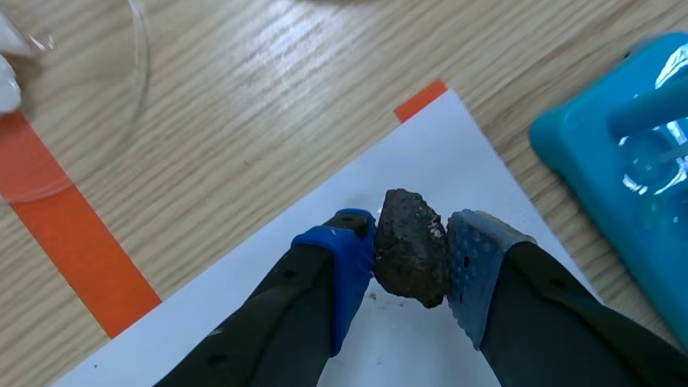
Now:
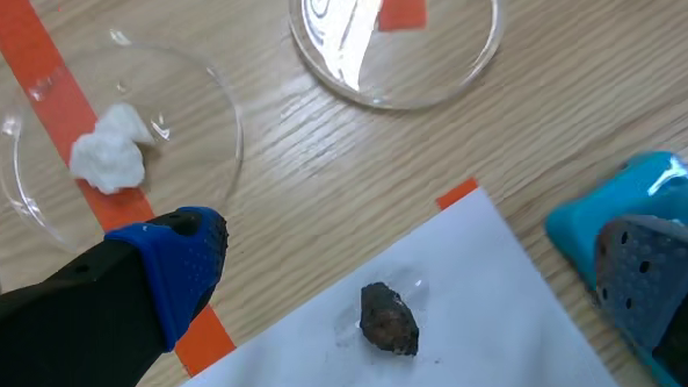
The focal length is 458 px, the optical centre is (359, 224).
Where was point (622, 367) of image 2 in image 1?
[618, 296]
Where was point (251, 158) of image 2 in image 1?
[160, 68]
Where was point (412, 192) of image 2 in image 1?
[365, 101]
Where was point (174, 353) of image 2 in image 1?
[88, 313]
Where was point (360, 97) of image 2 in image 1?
out of view
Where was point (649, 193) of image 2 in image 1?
[656, 86]
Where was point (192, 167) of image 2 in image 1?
[86, 84]
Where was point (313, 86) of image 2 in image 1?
out of view
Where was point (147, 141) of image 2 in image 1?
[21, 51]
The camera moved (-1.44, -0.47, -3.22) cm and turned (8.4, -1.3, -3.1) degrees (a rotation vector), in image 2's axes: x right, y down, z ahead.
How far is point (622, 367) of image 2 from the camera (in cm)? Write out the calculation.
Same point in image 1: (618, 296)
Lens distortion: small
Without the rotation = (618, 296) rotated by (-8.4, 1.3, 3.1) degrees = (636, 384)
Parallax in y = 384 - 367 = 17 px
Pixels from centre = 384 - 224 = 160 px
Depth = (focal length * move down - pixels from centre * move ahead) / parallax = (458 * (-0.47) - 160 * (-3.22)) / 17 = (-215.26 - (-515.2)) / 17 = 299.94 / 17 = 17.6 cm
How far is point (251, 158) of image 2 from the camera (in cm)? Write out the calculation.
Same point in image 1: (160, 68)
Lens distortion: small
Without the rotation = (160, 68) rotated by (-8.4, 1.3, 3.1) degrees = (186, 131)
Parallax in x = 186 - 251 = -65 px
Pixels from centre = 186 - 359 = -173 px
Depth = (focal length * move right - pixels from centre * move ahead) / parallax = (458 * (-1.44) - (-173) * (-3.22)) / (-65) = (-659.52 - 557.06) / (-65) = -1216.58 / (-65) = 18.7 cm
